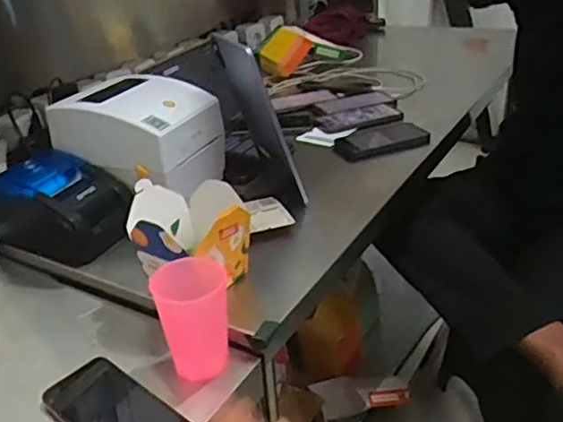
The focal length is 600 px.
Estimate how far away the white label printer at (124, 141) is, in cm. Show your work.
Opposite edges: (45, 111), (224, 147)
Actual span ≈ 28.6 cm
Apparent span = √((224 − 45)² + (147 − 111)²) = 183 px
Distance from the camera = focal length × actual span ÷ apparent span = 600 × 28.6 ÷ 183 = 93.8 cm
